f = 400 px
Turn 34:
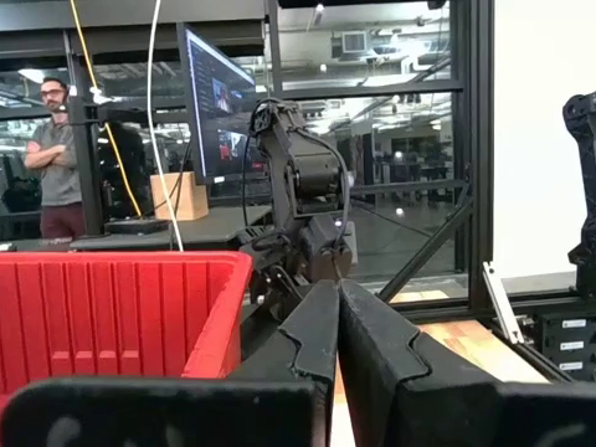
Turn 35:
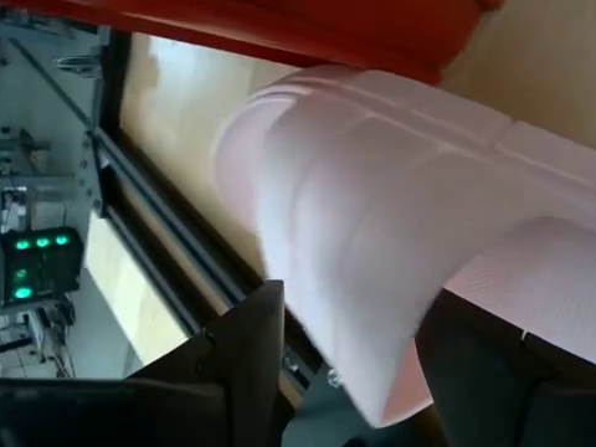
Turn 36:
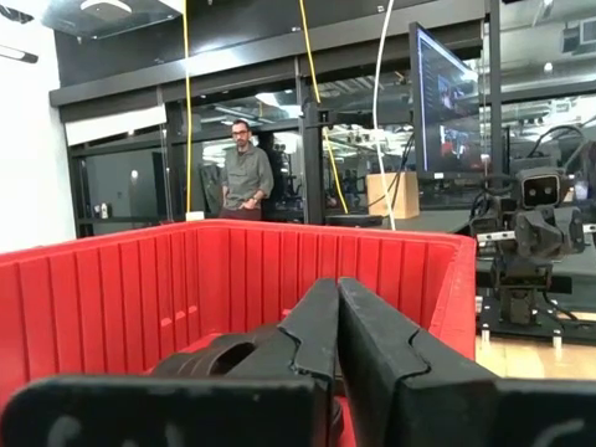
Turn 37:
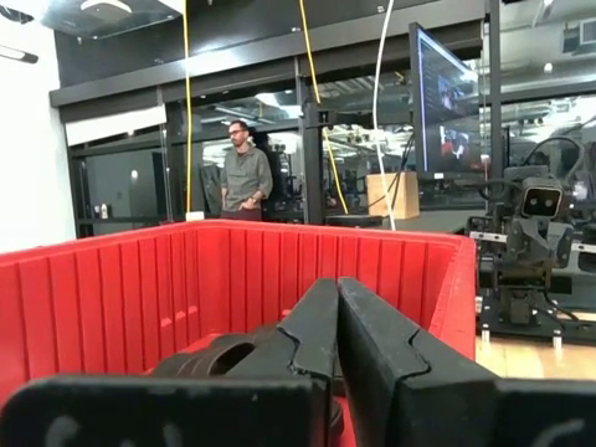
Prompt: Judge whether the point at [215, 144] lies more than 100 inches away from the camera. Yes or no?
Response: yes

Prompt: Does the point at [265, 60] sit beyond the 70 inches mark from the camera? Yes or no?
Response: yes

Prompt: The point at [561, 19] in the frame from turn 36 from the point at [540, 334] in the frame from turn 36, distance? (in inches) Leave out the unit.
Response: 140.5

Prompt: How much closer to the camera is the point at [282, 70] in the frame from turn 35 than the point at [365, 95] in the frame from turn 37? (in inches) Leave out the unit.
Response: 130.7

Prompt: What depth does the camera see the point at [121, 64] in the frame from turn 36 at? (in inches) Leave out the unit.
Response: 181.2

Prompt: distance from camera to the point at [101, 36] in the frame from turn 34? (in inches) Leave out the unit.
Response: 117.1

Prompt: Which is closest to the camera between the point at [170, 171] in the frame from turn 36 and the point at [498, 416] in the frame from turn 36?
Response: point at [498, 416] in the frame from turn 36

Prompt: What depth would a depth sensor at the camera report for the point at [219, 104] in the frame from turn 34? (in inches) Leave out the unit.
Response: 43.1

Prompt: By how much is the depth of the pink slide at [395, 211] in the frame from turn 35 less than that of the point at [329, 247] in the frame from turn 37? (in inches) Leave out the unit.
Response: 20.5

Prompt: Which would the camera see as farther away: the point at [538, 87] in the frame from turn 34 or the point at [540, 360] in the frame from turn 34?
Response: point at [538, 87] in the frame from turn 34

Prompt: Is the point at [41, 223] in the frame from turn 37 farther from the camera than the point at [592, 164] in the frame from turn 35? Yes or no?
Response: yes

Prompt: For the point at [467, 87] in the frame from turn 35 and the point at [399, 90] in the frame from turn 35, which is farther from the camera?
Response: point at [467, 87] in the frame from turn 35

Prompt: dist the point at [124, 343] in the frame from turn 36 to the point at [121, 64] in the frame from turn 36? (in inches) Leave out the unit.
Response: 191.5

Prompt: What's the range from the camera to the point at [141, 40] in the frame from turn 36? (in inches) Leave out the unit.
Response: 175.2

